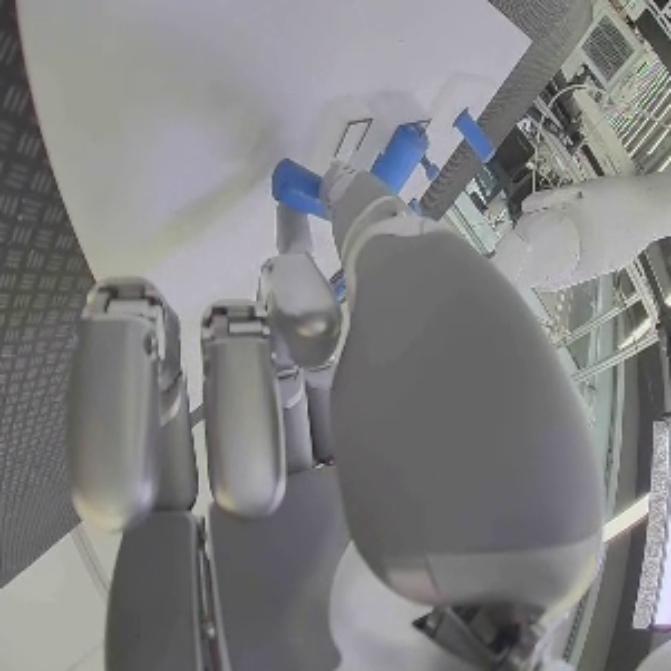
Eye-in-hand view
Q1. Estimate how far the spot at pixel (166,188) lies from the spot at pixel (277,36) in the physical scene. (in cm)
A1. 6.1

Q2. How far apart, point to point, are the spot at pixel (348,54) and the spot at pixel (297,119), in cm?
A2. 3.3

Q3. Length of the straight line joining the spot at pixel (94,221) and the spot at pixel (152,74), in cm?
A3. 4.9

